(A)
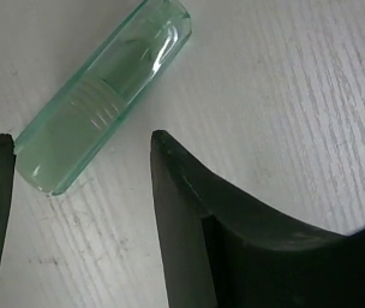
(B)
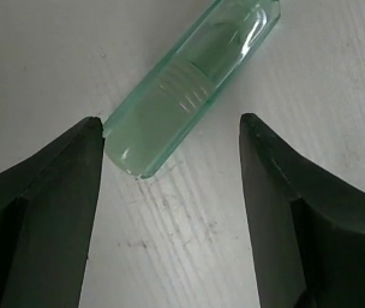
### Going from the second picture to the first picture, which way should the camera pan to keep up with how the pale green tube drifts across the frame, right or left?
Left.

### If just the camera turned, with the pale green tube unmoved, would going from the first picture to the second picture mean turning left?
Yes.

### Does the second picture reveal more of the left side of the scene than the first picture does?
Yes.

